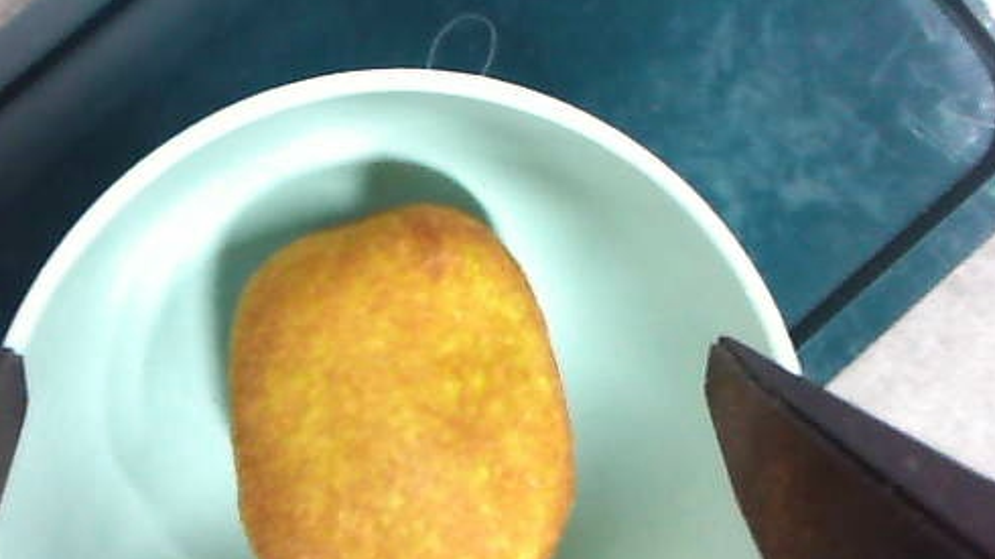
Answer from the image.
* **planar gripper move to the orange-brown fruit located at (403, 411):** right: 0.4 cm, down: 1.8 cm
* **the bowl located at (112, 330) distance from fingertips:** 6.5 cm
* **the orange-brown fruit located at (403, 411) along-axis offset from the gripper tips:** 1.6 cm
